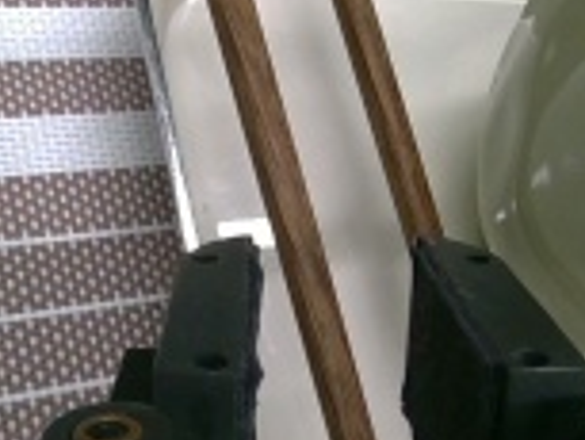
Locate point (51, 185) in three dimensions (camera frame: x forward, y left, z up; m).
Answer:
(0.141, 0.041, 0.006)

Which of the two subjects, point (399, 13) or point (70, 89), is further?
point (399, 13)

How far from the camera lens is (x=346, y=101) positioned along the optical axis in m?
0.170

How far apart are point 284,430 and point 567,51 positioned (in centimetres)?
7.3

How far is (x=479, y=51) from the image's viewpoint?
0.627 feet

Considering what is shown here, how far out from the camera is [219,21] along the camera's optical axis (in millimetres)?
135

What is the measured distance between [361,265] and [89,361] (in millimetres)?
53

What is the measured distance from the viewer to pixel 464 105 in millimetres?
183

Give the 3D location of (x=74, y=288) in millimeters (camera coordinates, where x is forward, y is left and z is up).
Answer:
(135, 36, -11)

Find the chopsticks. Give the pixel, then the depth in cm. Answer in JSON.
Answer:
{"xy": [273, 154], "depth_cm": 12.3}

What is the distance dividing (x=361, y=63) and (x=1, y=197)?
65mm

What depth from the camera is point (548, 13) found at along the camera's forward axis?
0.129 m

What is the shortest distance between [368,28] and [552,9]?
35 mm

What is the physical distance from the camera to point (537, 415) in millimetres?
71

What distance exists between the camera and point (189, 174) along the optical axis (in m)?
0.150

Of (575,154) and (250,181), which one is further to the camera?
(250,181)

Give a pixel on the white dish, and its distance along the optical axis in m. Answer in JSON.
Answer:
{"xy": [338, 135], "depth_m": 0.166}

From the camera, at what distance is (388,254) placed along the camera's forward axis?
159 millimetres

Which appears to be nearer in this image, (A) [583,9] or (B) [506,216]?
(A) [583,9]
